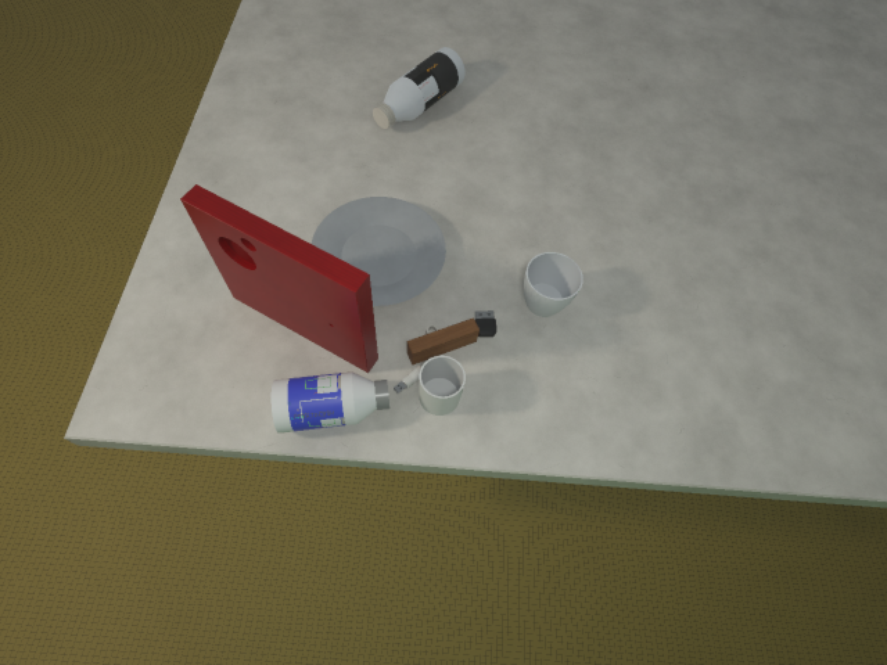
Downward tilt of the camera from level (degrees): 62
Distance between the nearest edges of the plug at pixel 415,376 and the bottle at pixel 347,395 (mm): 8
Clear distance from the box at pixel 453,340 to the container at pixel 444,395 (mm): 22
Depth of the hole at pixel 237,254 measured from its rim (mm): 7
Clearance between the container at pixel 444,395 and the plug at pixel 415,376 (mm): 6
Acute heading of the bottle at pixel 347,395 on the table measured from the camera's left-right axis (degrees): 8
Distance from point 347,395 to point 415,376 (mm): 85
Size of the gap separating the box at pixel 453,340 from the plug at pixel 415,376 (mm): 6
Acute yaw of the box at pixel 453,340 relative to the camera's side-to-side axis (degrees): 23
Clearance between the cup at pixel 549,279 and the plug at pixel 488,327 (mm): 39
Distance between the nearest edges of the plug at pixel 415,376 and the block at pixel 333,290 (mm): 34
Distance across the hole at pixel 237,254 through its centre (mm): 42
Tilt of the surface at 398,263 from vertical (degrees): 90
